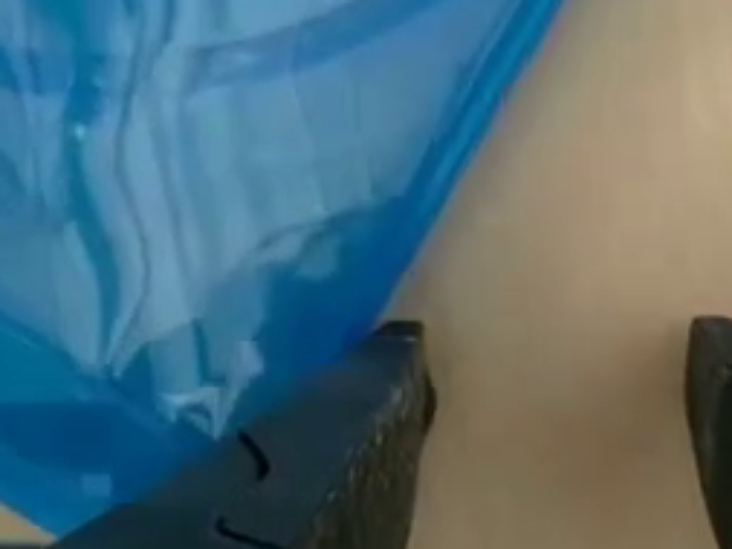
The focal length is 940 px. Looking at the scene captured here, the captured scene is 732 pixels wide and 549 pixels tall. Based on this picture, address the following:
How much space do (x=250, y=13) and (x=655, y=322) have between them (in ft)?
0.190

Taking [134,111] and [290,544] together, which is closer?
[290,544]

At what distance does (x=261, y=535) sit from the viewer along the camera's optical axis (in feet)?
0.207

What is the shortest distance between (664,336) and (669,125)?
0.024 m

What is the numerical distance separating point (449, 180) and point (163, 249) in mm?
33

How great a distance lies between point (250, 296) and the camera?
0.106 meters

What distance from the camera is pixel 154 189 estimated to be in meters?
0.107

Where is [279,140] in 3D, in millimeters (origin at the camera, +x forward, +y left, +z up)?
(106, 10, 15)

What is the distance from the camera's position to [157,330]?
10.6cm

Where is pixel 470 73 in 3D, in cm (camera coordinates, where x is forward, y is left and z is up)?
(10.5, -1.2, 2.3)

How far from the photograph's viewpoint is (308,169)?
4.17 inches

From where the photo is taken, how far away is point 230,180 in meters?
0.106

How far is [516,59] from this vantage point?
10.6 cm

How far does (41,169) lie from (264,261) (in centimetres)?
2.7

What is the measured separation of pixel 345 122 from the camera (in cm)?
10.6

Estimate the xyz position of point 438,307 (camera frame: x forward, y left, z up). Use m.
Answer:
(0.106, -0.008, -0.004)

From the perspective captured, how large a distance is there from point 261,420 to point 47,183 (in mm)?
44

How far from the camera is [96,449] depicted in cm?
10.7

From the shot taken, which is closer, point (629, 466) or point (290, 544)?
point (290, 544)
